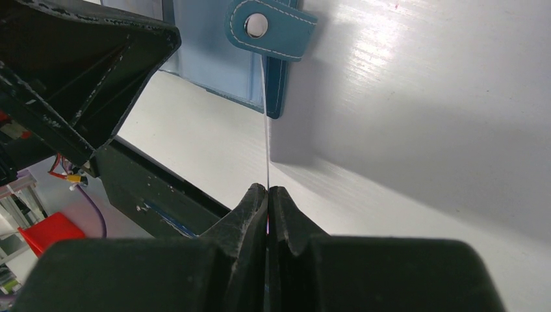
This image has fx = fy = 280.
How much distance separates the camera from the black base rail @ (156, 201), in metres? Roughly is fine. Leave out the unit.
0.34
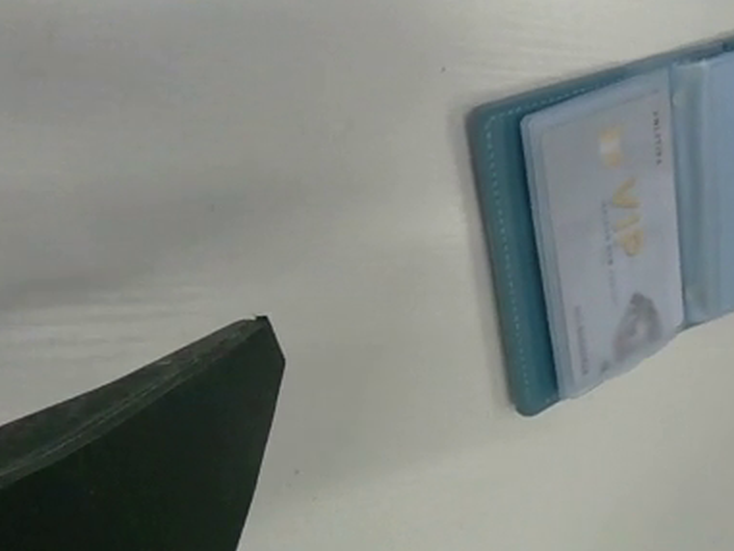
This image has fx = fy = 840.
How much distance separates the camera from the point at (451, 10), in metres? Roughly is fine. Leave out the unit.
0.23
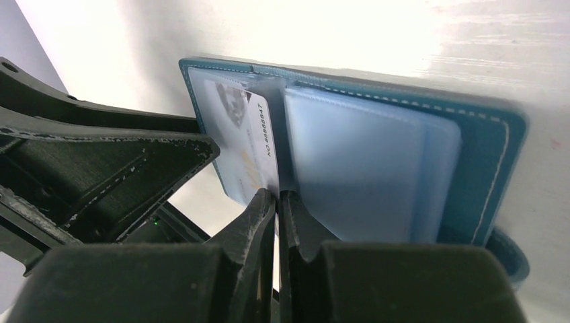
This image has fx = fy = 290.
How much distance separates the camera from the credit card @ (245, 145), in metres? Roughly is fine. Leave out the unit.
0.14
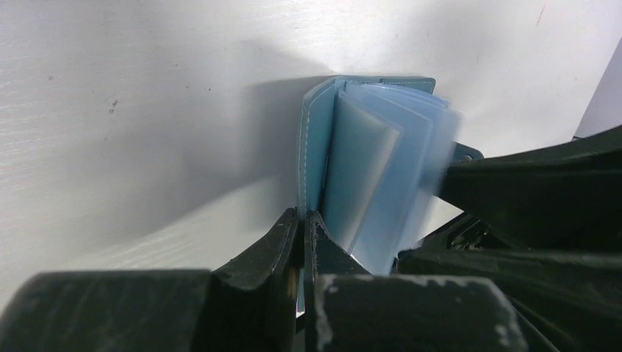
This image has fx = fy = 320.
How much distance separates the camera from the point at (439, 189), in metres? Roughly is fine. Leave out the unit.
0.17
